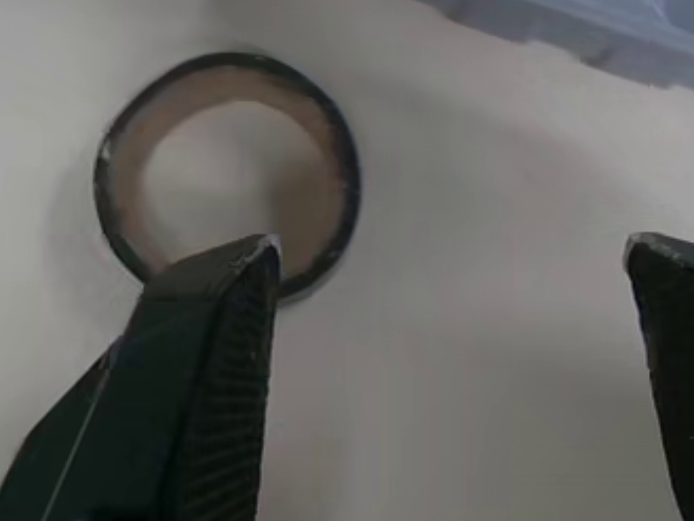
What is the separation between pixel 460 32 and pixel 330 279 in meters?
0.049

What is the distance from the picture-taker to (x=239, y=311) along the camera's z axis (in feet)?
0.269

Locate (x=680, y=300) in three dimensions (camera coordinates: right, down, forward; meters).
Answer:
(0.035, 0.004, 0.086)

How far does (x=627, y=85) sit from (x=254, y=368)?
90 mm

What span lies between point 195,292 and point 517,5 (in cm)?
7.7

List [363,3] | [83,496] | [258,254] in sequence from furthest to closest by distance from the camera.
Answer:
[363,3] > [258,254] > [83,496]

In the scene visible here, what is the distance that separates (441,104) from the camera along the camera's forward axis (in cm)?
14.0

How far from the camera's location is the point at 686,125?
14.1cm

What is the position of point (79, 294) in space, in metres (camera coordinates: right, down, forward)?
(-0.043, 0.005, 0.135)

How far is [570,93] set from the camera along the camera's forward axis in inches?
5.53

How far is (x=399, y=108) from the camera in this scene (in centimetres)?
14.0

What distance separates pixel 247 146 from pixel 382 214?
25 millimetres

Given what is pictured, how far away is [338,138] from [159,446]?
8.2cm

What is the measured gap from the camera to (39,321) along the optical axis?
13.4cm

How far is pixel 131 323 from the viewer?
7.5 cm

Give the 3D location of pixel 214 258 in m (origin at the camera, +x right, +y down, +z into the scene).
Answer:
(-0.015, 0.000, 0.093)

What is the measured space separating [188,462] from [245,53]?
3.53 inches

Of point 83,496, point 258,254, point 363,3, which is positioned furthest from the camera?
point 363,3

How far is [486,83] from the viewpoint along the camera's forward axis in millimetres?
140

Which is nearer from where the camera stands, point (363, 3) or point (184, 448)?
point (184, 448)

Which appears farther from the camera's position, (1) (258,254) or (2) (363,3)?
(2) (363,3)

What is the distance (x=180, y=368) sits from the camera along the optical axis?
0.070 m
